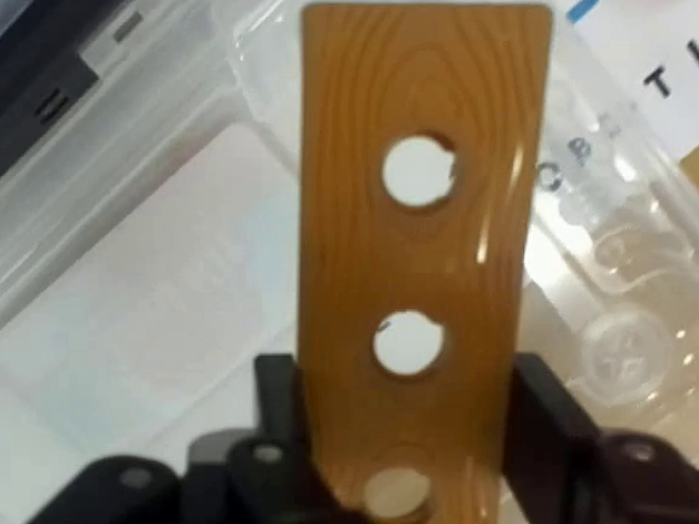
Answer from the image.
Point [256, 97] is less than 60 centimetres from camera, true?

yes

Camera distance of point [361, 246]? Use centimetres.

about 15.0 centimetres

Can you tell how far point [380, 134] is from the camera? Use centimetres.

about 14.6 centimetres

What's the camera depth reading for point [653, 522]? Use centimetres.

about 10.6 centimetres

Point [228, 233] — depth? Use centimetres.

about 29.0 centimetres

